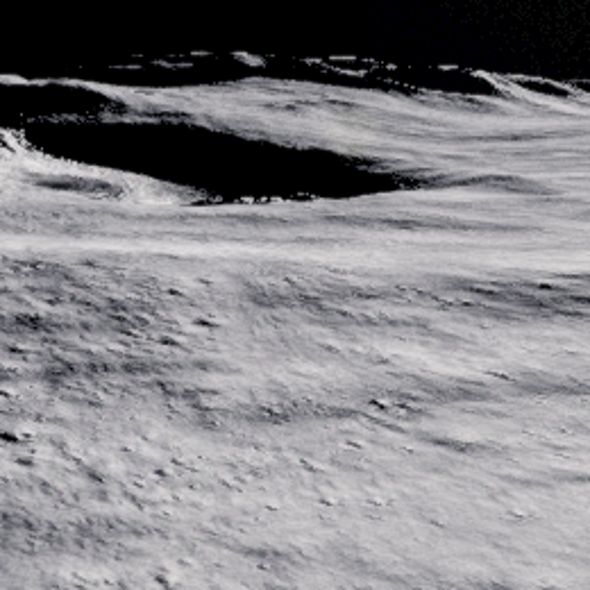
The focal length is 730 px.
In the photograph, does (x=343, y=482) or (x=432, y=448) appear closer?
(x=343, y=482)

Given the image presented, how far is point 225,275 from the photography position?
42.8 metres

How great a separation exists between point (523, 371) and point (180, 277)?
20.8 m

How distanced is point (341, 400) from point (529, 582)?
11.4 meters

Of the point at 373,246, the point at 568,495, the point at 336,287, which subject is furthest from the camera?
the point at 373,246

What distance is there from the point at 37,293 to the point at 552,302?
2674 centimetres

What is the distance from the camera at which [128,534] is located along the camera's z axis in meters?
16.0

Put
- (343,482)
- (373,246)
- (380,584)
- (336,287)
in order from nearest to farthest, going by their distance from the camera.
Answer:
(380,584) < (343,482) < (336,287) < (373,246)

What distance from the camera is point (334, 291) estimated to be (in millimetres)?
39895

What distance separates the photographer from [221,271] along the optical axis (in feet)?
145

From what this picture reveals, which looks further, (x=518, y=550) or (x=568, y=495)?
(x=568, y=495)

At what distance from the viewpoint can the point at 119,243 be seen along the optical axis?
195ft

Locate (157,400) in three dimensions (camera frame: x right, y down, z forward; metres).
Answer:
(-4.69, 3.58, 24.46)

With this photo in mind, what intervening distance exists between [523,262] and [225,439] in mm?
34454

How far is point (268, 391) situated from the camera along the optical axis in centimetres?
2544

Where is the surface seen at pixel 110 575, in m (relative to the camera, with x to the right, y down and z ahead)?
(-3.68, 5.53, 14.33)

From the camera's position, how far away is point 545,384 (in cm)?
2642

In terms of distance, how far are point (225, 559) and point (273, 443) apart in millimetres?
6344

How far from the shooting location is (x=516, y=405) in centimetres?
2417

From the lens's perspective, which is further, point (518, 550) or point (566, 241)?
point (566, 241)

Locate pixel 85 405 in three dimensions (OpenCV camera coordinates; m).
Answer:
(-7.04, 3.68, 23.96)

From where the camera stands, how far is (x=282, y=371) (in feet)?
90.7

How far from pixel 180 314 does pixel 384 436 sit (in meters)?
16.0
